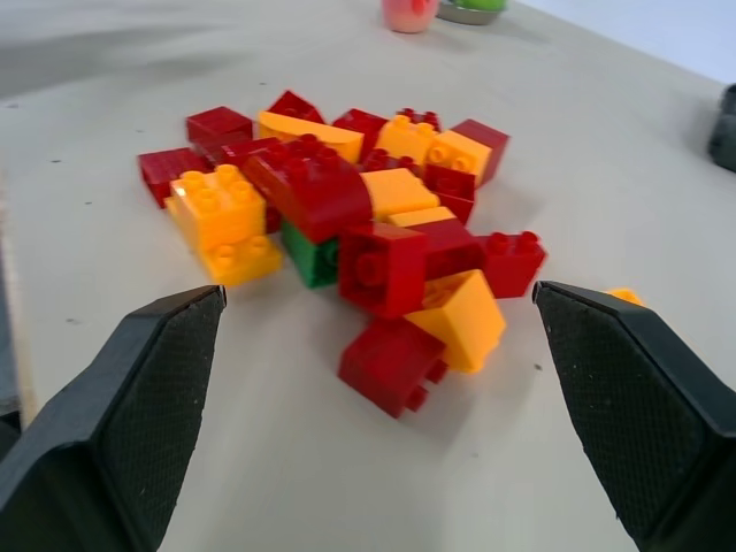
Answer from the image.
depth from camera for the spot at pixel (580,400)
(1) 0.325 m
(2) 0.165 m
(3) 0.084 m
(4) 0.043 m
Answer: (3)
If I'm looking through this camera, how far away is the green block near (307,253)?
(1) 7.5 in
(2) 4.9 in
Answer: (1)
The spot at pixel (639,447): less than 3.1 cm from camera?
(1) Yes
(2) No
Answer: (2)
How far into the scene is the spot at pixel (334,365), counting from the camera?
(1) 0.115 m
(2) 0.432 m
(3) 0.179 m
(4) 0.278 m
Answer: (3)
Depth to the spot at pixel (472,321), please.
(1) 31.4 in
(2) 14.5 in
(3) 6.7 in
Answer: (3)
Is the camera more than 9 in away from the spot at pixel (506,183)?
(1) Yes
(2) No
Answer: (1)
